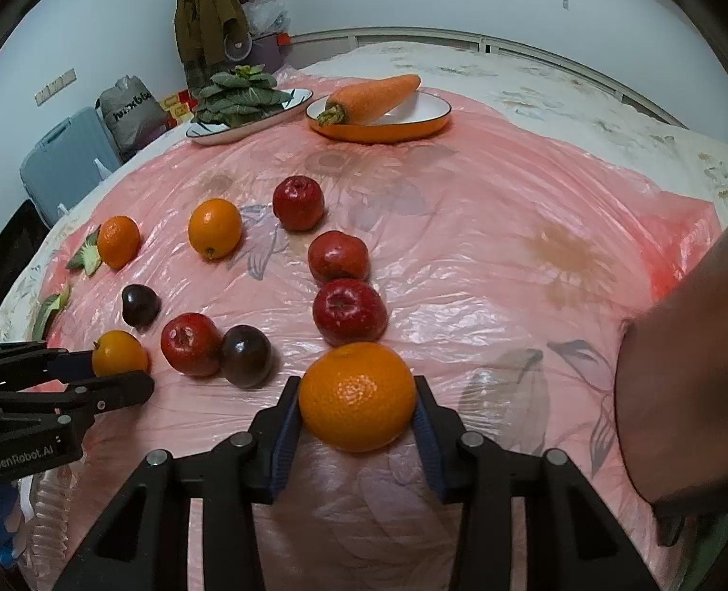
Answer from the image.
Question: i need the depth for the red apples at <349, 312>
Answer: It's roughly 12 centimeters from the lens.

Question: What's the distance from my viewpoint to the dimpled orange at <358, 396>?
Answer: Looks like 9 centimeters.

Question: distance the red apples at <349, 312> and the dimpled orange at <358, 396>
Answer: Approximately 4 centimeters.

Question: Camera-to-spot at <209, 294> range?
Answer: 16 centimeters.

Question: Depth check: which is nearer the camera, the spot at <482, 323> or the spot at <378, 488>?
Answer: It looks like the spot at <378, 488> is nearer.

